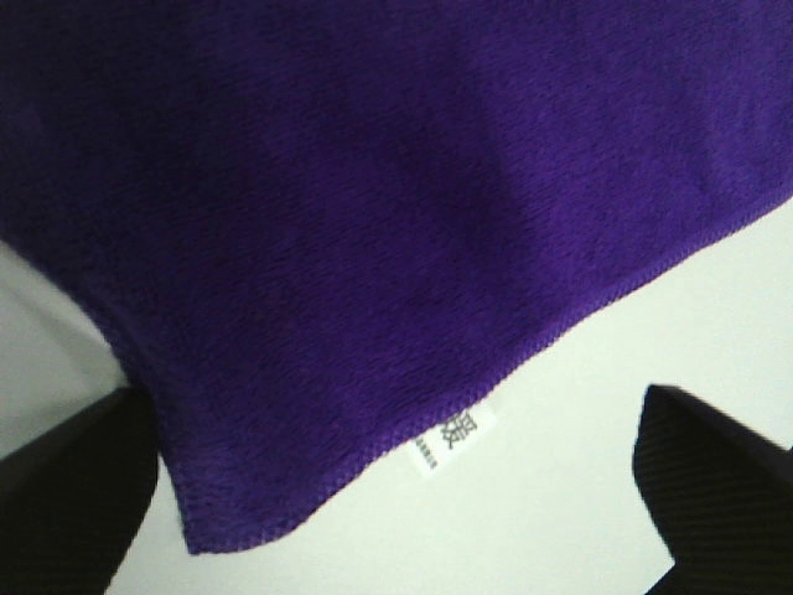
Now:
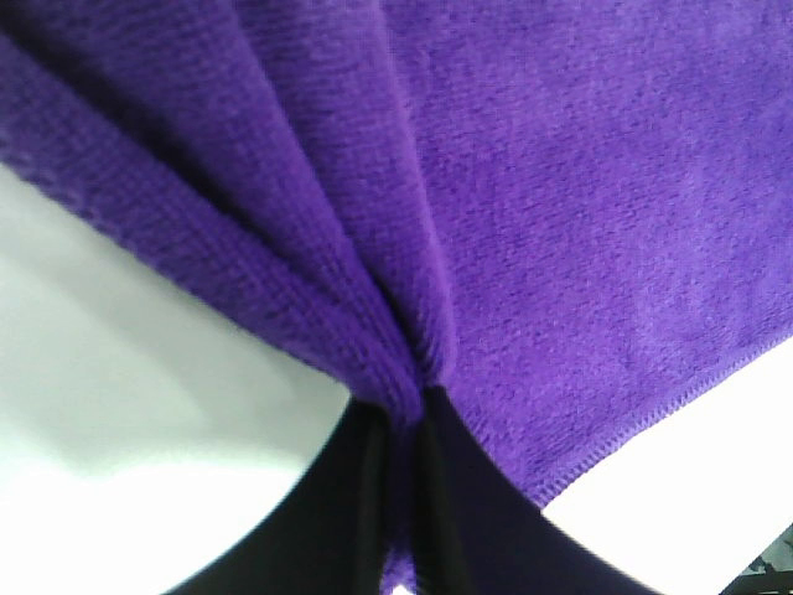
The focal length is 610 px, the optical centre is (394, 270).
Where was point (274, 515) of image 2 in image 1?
on the gripper
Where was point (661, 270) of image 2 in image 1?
[730, 91]
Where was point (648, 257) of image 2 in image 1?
[717, 78]
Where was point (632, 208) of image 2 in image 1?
[698, 32]
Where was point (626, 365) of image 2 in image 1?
[704, 182]
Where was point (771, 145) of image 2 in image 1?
out of view
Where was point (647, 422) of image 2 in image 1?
[728, 235]
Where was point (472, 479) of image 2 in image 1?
on the gripper
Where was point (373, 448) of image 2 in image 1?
on the gripper
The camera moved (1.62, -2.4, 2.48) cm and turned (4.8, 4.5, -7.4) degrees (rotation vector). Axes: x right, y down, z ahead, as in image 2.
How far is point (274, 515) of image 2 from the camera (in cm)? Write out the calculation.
Same point in image 1: it moves with the camera, so can't triangulate
Estimated depth ~ 7.5 cm
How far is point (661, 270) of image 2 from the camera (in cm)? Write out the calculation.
Same point in image 1: (730, 91)
Lens distortion: small
With the camera's turn undone = (730, 91) rotated by (-4.8, -4.5, 7.4) degrees = (681, 190)
Disparity in y = 190 - 270 = -80 px
Pixels from centre = 190 - 270 = -80 px
Depth = (focal length * move down - pixels from centre * move ahead) / disparity = (610 * (-2.4) - (-80) * 2.48) / (-80) = (-1464 - (-198.4)) / (-80) = -1265.6 / (-80) = 15.8 cm
